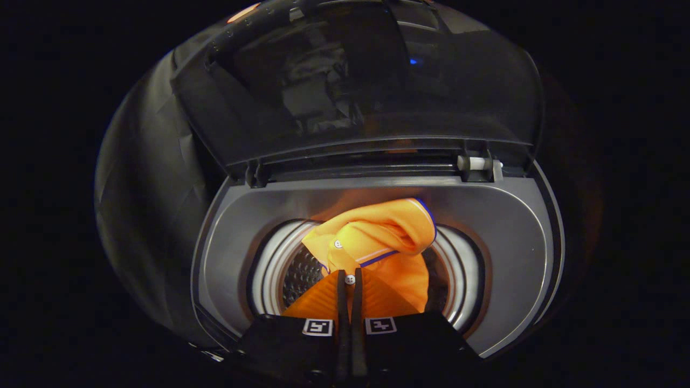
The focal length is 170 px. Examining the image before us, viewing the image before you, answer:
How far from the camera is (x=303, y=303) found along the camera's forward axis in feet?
0.28
